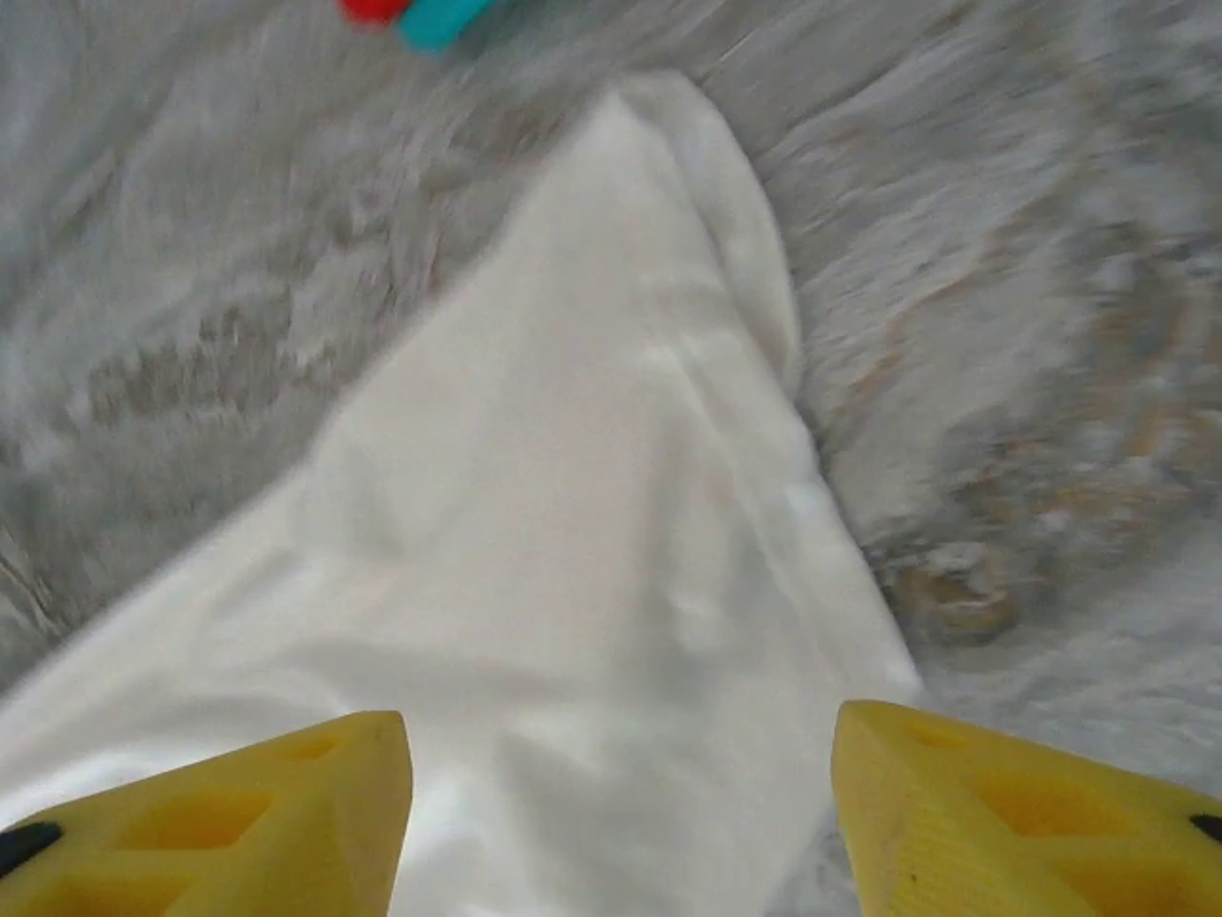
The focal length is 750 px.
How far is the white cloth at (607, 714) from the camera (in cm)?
23.0
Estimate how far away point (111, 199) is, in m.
0.311
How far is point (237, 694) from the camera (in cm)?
25.0
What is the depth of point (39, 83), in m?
0.333
